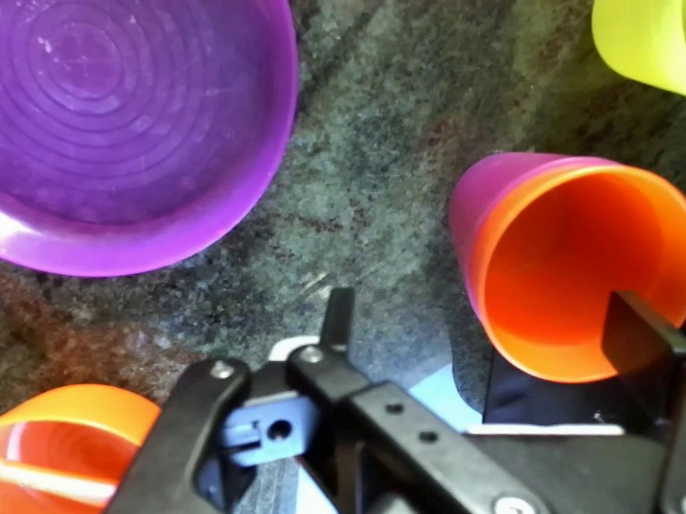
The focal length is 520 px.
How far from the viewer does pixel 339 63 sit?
0.240 m

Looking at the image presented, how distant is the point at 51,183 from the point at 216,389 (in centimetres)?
19.5

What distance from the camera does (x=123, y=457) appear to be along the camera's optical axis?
0.304 meters

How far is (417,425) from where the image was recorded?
87 millimetres

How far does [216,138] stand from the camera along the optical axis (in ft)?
0.813

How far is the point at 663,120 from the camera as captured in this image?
0.821 feet

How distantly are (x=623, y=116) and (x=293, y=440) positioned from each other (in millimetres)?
228

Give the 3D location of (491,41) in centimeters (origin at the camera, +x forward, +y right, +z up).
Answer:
(23.7, 6.9, 10.0)

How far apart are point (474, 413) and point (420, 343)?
0.060 m

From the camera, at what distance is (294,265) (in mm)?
273

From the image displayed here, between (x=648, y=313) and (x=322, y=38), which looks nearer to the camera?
(x=648, y=313)

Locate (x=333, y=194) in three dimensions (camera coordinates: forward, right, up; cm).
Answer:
(26.0, -0.4, 3.1)

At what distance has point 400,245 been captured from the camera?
27.0cm

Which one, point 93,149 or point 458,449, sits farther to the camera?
point 93,149

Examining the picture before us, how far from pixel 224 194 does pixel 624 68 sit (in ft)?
0.617

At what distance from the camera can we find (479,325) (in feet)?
0.942

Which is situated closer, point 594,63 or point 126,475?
point 126,475

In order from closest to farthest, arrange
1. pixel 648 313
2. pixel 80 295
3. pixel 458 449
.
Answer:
pixel 458 449, pixel 648 313, pixel 80 295

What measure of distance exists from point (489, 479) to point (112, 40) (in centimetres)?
23.5

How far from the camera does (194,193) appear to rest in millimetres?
256

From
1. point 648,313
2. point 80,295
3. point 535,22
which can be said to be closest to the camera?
point 648,313

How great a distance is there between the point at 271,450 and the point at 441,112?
0.602 ft

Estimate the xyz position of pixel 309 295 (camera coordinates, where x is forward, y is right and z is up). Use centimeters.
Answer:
(27.9, -1.7, -2.1)
